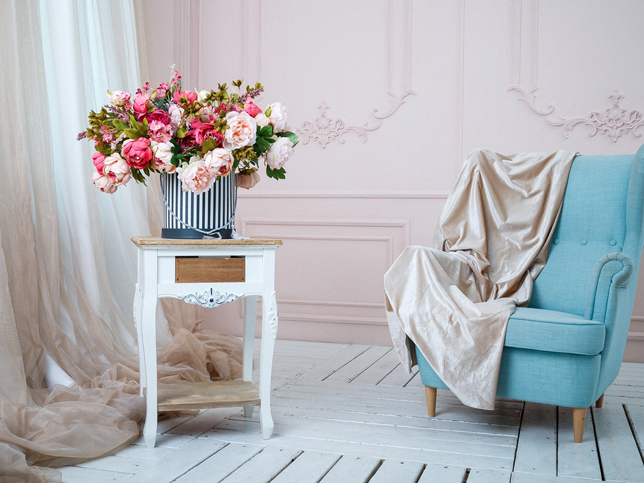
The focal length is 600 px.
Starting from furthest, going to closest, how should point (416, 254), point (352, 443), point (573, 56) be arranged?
point (573, 56) → point (416, 254) → point (352, 443)

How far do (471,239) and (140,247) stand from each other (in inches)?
52.7

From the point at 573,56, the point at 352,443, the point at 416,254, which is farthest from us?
the point at 573,56

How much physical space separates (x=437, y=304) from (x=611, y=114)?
70.8 inches

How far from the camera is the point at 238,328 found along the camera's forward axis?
12.5ft

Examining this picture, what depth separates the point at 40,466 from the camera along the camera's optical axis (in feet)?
5.27

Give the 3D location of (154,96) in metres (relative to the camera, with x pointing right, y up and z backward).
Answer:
(-0.50, 0.44, -1.79)

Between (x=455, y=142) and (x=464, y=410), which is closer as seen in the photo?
(x=464, y=410)

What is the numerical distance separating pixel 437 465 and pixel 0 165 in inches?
69.6

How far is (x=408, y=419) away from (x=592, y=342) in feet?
2.19

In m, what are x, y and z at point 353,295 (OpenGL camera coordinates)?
(0.19, -0.32, -3.60)

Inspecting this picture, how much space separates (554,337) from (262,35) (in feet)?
8.74

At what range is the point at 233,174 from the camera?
1877mm

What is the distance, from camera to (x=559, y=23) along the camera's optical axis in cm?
324

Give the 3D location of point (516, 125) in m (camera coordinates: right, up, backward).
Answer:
(1.07, 0.64, -3.32)

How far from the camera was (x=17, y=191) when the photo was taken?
2.13 m

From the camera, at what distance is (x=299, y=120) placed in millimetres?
3675

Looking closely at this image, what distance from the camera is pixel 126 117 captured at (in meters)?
1.73

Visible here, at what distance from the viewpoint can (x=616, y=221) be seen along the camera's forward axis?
7.44ft

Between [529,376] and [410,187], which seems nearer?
[529,376]

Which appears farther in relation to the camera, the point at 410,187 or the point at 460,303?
the point at 410,187

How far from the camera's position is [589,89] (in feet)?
10.5

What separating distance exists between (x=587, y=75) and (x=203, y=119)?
234 cm
